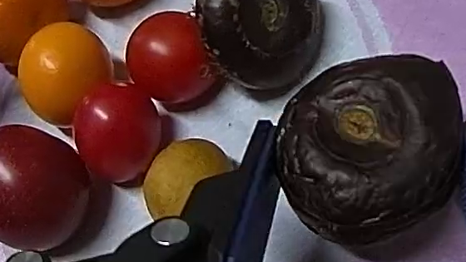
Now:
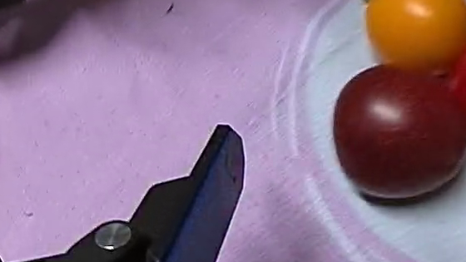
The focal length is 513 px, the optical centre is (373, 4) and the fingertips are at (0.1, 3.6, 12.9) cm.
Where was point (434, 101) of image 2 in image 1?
[44, 157]
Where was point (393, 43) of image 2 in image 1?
[36, 100]
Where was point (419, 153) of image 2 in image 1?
[34, 211]
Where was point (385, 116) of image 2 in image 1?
[1, 178]
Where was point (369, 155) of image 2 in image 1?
out of view
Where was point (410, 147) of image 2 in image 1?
[24, 206]
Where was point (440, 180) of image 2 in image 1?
[62, 234]
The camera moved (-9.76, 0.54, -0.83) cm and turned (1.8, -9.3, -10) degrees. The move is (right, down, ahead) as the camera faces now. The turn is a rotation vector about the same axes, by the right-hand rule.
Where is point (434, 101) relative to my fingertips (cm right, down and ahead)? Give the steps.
Match in image 1: (44, 157)
Lens distortion: too large to triangulate
Estimated depth ≈ 13.4 cm
Right of the camera = (x − centre x) × depth / focal length = (434 − 373) × 13.4 / 513 = 1.6 cm
Down from the camera = (y − centre y) × depth / focal length = (101 − 4) × 13.4 / 513 = 2.5 cm
From the fingertips = (right, down, depth) − fingertips = (1.6, 2.5, 13.4) − (0.1, 3.6, 12.9) = (1.5, -1.1, 0.5) cm
Is that point where the fingertips would close? maybe
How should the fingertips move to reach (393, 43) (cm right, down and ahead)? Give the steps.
Match in image 1: (36, 100)
Lens distortion: too large to triangulate
Estimated depth ≈ 16.5 cm
Right of the camera = (x − centre x) × depth / focal length = (393 − 373) × 16.5 / 513 = 0.6 cm
Down from the camera = (y − centre y) × depth / focal length = (43 − 4) × 16.5 / 513 = 1.3 cm
From the fingertips = (right, down, depth) − fingertips = (0.6, 1.3, 16.5) − (0.1, 3.6, 12.9) = (0.5, -2.3, 3.6) cm
Is that point where the fingertips would close? no
